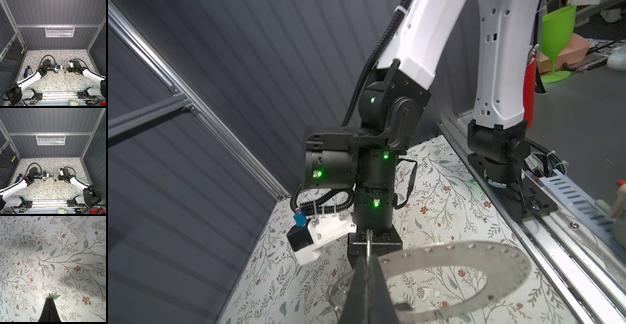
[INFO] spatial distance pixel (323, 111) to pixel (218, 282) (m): 0.57
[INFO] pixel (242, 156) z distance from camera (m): 0.71
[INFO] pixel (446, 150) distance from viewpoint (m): 0.54
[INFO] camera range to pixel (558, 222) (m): 0.30
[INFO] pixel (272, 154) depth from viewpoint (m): 0.73
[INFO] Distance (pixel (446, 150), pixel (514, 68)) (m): 0.29
